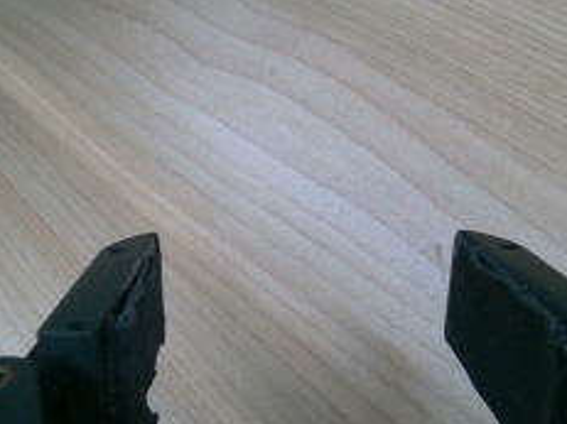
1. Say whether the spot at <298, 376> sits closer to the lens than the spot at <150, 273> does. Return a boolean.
false
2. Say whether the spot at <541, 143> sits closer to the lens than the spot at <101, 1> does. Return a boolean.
true
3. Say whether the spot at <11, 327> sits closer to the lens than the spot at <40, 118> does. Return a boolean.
true
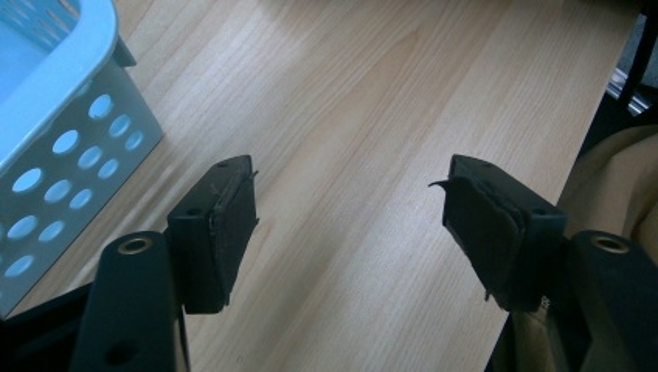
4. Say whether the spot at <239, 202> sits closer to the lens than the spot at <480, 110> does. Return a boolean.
true
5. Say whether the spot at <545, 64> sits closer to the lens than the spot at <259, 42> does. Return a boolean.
false
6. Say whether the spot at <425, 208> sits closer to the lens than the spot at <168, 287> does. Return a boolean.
false
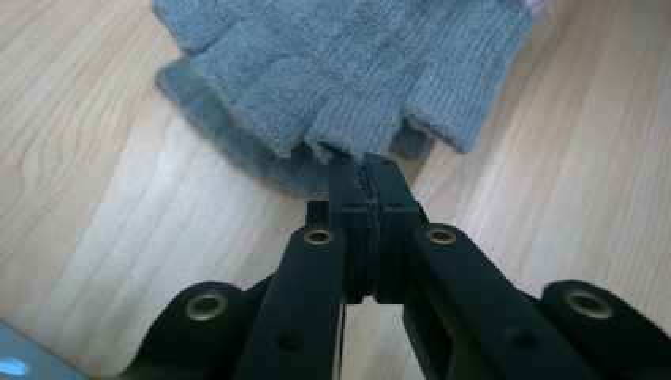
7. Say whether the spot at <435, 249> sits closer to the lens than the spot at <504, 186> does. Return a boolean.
true
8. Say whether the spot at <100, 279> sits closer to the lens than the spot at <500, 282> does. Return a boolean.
false
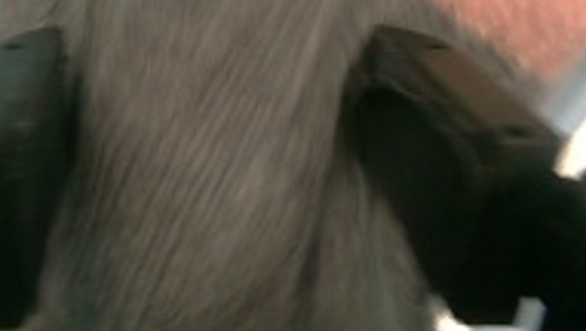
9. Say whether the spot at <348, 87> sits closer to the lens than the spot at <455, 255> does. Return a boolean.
false
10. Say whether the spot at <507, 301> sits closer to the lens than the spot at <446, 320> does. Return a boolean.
true
